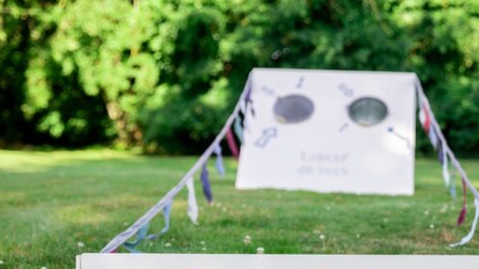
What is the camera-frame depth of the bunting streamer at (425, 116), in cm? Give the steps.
Edge pixels: (421, 103), (428, 133)
Real span across the view: about 32.7 cm
Span in pixels = sqrt((428 - 421)^2 + (133 - 103)^2) = 31 px
Focal length: about 780 px
Depth = focal length * real span / span in pixels = 780 * 32.7 / 31 = 822.8 cm
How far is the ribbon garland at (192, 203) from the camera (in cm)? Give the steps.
Edge pixels: (191, 177), (193, 223)
Real span across the view: about 28.8 cm
Span in pixels = sqrt((193 - 191)^2 + (223 - 177)^2) = 46 px
Depth = focal length * real span / span in pixels = 780 * 28.8 / 46 = 488.3 cm
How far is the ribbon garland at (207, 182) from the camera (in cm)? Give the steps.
Edge pixels: (203, 165), (209, 203)
Real span across the view: about 27.8 cm
Span in pixels = sqrt((209 - 203)^2 + (203 - 165)^2) = 38 px
Depth = focal length * real span / span in pixels = 780 * 27.8 / 38 = 570.6 cm
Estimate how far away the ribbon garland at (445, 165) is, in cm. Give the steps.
Edge pixels: (443, 150), (449, 186)
Real span across the view: about 32.0 cm
Span in pixels = sqrt((449 - 443)^2 + (186 - 150)^2) = 36 px
Depth = focal length * real span / span in pixels = 780 * 32.0 / 36 = 693.3 cm
